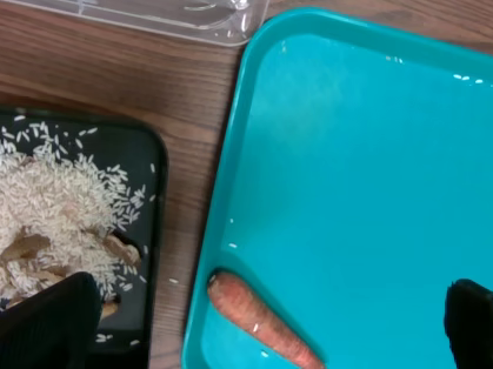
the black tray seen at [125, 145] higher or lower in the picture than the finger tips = higher
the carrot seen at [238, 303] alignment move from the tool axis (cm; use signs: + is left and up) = (2.5, -13.4)
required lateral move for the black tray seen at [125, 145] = left
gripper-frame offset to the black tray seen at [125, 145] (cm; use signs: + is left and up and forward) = (10.1, -3.4, 16.6)
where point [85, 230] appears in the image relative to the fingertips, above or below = above
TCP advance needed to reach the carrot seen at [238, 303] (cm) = 12.1
